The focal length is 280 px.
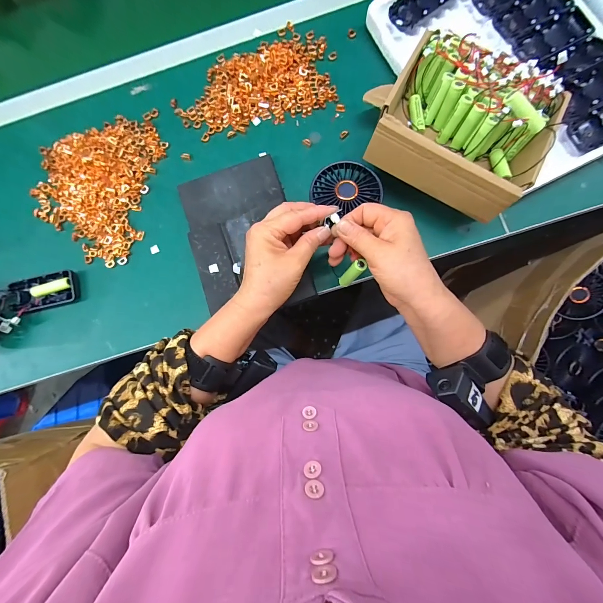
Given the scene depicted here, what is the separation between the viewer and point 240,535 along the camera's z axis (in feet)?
0.528

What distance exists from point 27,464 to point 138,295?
8.91 inches

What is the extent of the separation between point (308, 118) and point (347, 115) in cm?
5.4

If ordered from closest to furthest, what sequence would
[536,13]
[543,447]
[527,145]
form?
[543,447]
[527,145]
[536,13]

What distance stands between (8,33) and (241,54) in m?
0.640

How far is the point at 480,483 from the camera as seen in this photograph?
177 millimetres

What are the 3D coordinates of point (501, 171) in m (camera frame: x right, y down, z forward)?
(0.225, -0.146, 0.315)

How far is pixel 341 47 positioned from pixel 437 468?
20.62 inches

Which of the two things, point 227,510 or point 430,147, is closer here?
point 227,510

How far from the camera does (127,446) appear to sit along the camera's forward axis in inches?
10.15

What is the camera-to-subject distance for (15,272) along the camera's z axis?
1.292ft

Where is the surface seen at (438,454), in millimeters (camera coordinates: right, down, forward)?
(94, 104, 191)

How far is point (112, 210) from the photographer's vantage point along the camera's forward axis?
395mm

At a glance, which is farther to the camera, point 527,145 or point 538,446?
point 527,145

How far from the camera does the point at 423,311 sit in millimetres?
259

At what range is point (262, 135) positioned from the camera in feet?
1.316

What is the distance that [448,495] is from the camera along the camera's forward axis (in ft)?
0.566

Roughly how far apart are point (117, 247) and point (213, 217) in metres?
0.145

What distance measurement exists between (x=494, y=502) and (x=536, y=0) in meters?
0.573

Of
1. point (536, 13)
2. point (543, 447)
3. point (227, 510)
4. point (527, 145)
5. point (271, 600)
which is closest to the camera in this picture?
point (271, 600)

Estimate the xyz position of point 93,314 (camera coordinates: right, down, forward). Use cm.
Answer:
(-28.7, 1.8, 38.7)

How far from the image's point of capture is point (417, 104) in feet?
1.102

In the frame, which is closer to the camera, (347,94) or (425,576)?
(425,576)
